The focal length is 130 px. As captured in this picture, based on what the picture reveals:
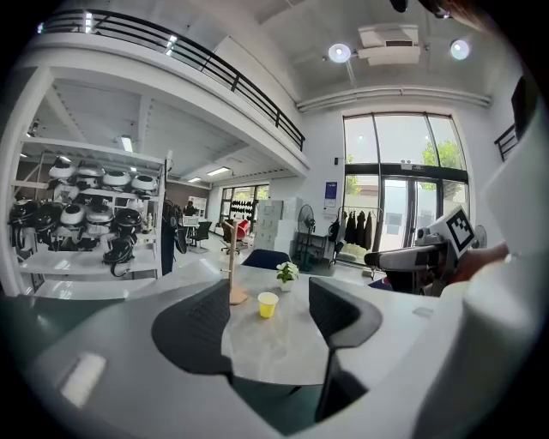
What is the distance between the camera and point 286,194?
409.5 centimetres

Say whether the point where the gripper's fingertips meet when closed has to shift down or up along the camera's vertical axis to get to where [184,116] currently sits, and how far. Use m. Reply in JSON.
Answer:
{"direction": "up", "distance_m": 1.796}

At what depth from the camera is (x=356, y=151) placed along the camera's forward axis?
3.041 m

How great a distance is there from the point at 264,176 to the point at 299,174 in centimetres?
148.9

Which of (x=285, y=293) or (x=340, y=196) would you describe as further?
(x=340, y=196)

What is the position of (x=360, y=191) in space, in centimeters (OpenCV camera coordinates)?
(242.8, -66.4, 301.1)

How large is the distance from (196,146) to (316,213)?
11.960 feet

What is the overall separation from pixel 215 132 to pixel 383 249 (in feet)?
15.417

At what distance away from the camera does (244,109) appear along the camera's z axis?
64.06 inches

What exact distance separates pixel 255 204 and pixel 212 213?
1.992m

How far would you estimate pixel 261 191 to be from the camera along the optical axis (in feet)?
16.855

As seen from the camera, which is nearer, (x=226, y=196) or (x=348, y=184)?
(x=348, y=184)

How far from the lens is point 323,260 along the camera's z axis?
324.0 cm

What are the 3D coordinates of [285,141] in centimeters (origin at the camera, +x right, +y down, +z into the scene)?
(32.9, -162.9, 254.3)

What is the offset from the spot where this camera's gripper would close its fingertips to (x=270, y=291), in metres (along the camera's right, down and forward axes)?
(-0.005, 0.326, 0.482)

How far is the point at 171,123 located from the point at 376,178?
190.76 inches

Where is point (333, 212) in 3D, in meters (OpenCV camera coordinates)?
(1.662, -0.109, 3.188)

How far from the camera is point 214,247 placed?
427.4cm

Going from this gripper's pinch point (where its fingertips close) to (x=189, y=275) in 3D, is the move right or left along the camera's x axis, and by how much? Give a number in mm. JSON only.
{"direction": "left", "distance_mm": 456}

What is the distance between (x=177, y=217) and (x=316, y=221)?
3236 millimetres

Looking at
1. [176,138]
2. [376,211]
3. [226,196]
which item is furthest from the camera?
[226,196]

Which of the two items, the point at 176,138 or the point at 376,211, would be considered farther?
the point at 376,211

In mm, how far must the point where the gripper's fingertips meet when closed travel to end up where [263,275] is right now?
727

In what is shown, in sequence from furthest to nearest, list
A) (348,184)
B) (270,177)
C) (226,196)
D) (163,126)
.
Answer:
(226,196), (270,177), (348,184), (163,126)

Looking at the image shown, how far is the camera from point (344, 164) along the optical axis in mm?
3090

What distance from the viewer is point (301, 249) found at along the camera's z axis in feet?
11.221

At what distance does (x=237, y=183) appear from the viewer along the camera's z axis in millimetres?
5422
